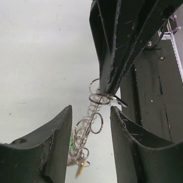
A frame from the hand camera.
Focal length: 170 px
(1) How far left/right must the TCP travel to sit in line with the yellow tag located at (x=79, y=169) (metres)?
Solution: Left 0.024 metres
